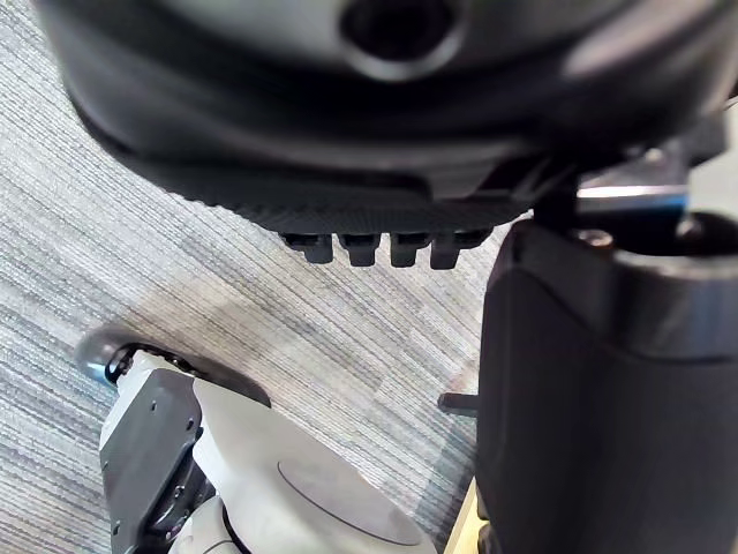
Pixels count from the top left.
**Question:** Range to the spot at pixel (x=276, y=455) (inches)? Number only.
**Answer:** 5.3

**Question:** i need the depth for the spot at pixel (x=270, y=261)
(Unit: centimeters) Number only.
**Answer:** 40.5

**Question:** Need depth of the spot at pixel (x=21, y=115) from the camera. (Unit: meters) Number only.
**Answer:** 0.318

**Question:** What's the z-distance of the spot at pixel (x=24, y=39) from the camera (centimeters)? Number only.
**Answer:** 31.9

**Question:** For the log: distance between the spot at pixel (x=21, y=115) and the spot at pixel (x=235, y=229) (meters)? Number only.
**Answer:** 0.214

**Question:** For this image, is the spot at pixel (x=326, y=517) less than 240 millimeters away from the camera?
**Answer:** Yes.

